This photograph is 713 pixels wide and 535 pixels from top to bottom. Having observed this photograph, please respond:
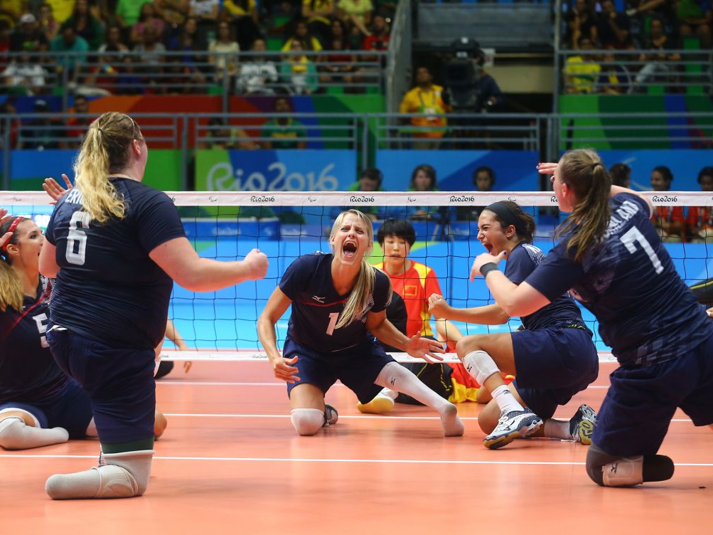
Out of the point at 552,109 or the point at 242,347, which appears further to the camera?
the point at 552,109

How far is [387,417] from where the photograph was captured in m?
6.32

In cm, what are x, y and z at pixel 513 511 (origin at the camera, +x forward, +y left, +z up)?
(380, -63, -98)

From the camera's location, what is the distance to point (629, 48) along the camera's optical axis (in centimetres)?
1478

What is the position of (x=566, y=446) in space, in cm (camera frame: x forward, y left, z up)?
(536, -119, -101)

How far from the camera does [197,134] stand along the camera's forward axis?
13.7m

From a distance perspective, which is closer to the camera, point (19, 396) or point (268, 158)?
point (19, 396)

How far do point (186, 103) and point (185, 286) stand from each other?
1145cm

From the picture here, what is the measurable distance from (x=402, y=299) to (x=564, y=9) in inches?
397

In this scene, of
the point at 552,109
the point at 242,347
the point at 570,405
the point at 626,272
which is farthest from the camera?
the point at 552,109

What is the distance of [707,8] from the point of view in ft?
50.3

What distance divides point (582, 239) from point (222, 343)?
6.45 meters

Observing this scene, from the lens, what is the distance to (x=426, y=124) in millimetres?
14112

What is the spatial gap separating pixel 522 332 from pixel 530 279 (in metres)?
1.35

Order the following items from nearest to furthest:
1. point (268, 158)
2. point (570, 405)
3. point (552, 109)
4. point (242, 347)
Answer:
point (570, 405) < point (242, 347) < point (268, 158) < point (552, 109)

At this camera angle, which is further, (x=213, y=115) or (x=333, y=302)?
(x=213, y=115)

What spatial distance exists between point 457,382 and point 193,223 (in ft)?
19.9

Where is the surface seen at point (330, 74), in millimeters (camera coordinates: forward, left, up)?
(14067, 391, 2870)

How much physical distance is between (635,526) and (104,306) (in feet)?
7.32

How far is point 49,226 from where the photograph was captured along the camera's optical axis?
390cm

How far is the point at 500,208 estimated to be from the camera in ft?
17.8

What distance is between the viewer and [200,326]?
11.3m

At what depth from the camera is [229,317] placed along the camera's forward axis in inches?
470
